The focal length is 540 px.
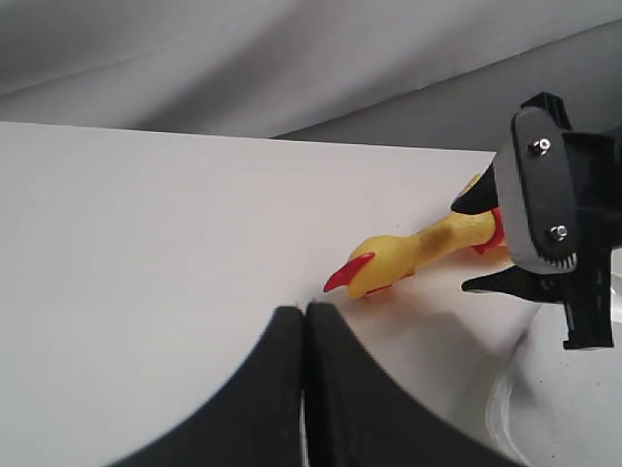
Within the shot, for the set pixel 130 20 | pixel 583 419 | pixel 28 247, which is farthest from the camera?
pixel 130 20

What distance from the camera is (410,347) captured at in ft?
1.25

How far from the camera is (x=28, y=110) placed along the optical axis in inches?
31.46

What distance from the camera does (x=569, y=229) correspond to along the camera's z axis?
23.3 cm

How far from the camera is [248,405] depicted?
0.08m

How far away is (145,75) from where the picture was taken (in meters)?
0.77

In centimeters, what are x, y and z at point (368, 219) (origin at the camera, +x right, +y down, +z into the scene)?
(5.4, -1.4, 51.6)

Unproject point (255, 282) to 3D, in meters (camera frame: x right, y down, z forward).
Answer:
(-0.044, 0.038, 0.428)

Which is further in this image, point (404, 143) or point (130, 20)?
point (404, 143)

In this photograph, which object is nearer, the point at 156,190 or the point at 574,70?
the point at 156,190

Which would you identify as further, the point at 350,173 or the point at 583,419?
the point at 350,173

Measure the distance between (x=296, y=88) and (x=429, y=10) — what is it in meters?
0.21

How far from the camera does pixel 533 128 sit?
0.797 feet

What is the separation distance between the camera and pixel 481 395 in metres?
0.35

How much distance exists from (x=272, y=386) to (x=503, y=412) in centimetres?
30.1

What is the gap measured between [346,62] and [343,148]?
192mm

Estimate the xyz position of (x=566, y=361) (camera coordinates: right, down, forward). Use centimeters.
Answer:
(17.3, 8.6, 37.9)

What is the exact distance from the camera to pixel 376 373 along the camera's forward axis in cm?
8.7

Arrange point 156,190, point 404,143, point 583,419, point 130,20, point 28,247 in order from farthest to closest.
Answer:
point 404,143 → point 130,20 → point 156,190 → point 28,247 → point 583,419

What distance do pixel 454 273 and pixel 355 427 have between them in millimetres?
401

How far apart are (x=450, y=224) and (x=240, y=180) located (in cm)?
23.5

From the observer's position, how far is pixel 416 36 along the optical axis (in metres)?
0.76

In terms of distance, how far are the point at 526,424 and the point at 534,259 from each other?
0.483 feet
